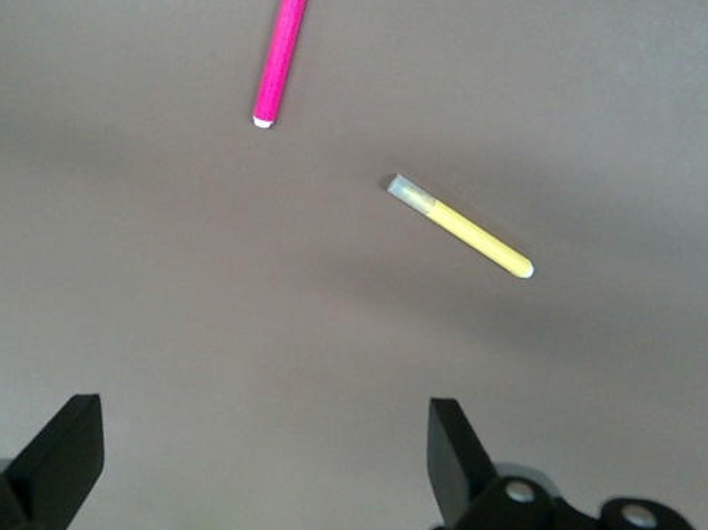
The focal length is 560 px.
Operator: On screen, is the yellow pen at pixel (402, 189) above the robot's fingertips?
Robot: Yes.
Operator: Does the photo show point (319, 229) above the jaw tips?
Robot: Yes.
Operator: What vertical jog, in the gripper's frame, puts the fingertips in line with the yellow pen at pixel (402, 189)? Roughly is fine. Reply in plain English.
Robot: It's 2 inches up in the gripper's frame.
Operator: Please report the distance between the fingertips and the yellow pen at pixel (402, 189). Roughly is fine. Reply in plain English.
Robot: I'd put it at 11 inches.
